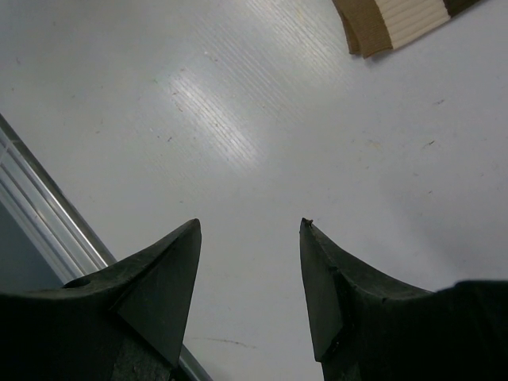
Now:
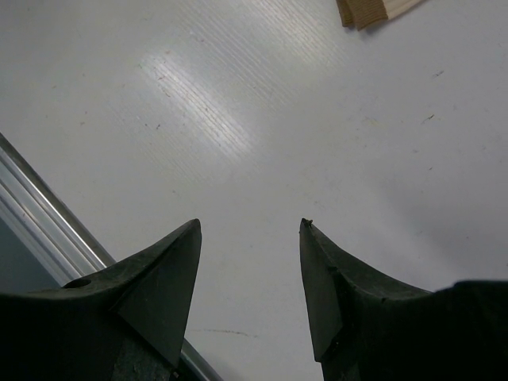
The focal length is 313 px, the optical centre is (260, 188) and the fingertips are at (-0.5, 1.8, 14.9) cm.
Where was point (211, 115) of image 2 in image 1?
[221, 130]
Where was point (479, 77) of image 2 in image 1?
[479, 107]
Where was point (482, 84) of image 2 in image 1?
[481, 114]
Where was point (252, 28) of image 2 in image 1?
[264, 51]
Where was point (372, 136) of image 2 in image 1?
[374, 158]
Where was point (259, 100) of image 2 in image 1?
[267, 119]
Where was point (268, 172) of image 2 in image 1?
[273, 188]
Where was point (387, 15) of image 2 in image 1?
[392, 45]
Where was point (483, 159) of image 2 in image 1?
[482, 186]
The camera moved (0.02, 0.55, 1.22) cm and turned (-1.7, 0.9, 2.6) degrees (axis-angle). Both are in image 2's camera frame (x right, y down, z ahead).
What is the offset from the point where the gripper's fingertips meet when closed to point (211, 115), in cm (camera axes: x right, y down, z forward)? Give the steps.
Same point in image 1: (221, 130)
Lens distortion: small
Without the rotation = (221, 130) rotated by (1.7, -0.9, -2.6) degrees = (213, 122)
Parallax in y = 122 − 115 = 7 px, too small to triangulate
Estimated depth ≈ 32.5 cm
Right of the camera = (x − centre x) × depth / focal length = (211 − 260) × 32.5 / 313 = -5.1 cm
Down from the camera = (y − centre y) × depth / focal length = (115 − 188) × 32.5 / 313 = -7.6 cm
From the fingertips = (right, down, depth) − fingertips = (-5.1, -7.6, 32.5) − (-0.5, 1.8, 14.9) = (-4.6, -9.4, 17.6) cm
Between the fingers? no
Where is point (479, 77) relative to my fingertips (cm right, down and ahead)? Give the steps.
Same point in image 1: (479, 107)
Lens distortion: small, but the point shifts too little to triangulate reliably
Estimated depth ≈ 24.7 cm
Right of the camera ≈ 17.6 cm
Down from the camera ≈ -8.9 cm
From the fingertips = (right, down, depth) − fingertips = (17.6, -8.9, 24.7) − (-0.5, 1.8, 14.9) = (18.1, -10.7, 9.8) cm
Between the fingers? no
